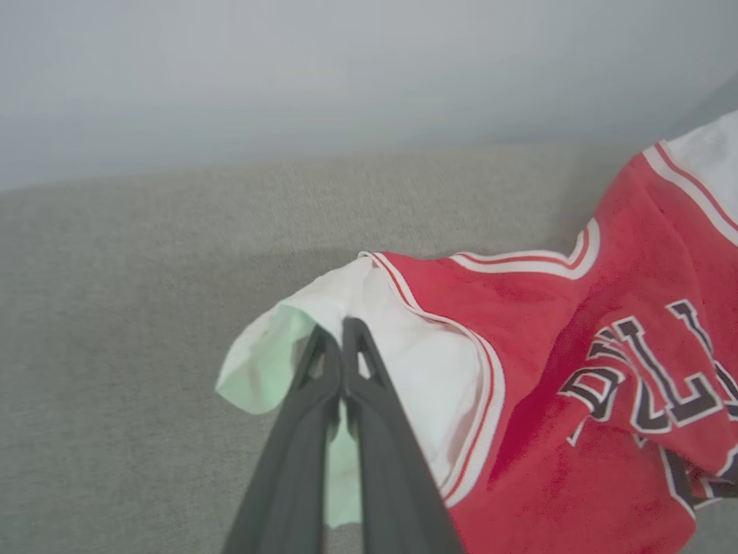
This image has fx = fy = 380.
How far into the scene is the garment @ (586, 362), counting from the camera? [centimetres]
Estimated at 21.7 centimetres.
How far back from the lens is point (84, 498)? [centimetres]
Its depth is about 17.4 centimetres.
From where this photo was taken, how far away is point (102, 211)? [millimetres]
220 millimetres from the camera.
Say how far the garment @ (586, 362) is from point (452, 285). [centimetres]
Roughly 8.6 centimetres in a straight line.
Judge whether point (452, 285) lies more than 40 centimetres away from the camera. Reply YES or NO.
NO
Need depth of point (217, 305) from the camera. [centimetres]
Its depth is about 21.5 centimetres.
